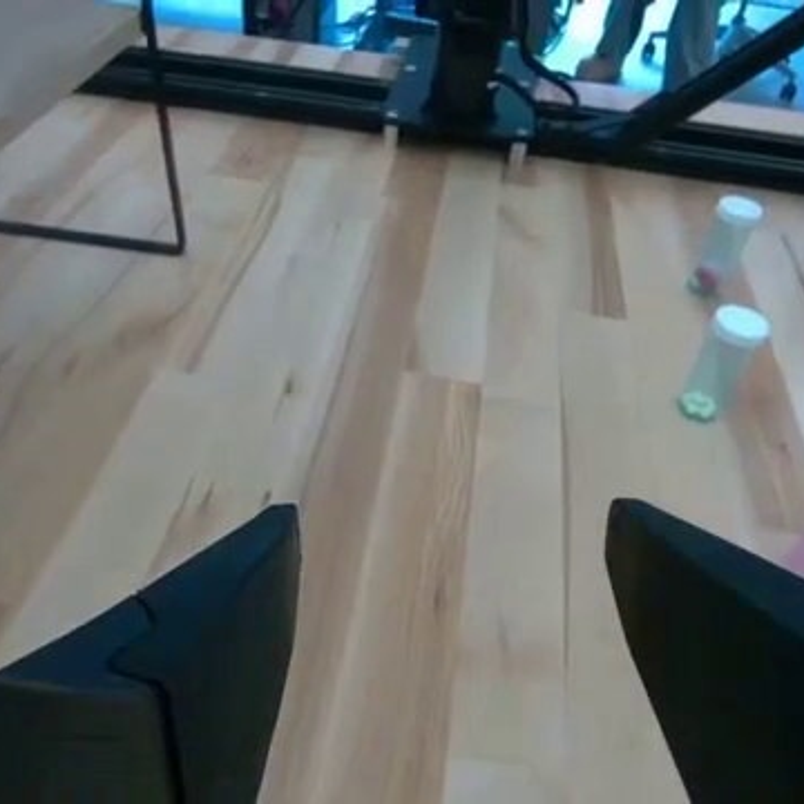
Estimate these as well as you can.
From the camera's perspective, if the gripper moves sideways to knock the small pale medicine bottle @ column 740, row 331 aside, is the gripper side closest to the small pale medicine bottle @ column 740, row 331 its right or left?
Right
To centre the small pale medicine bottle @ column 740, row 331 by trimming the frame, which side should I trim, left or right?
Left
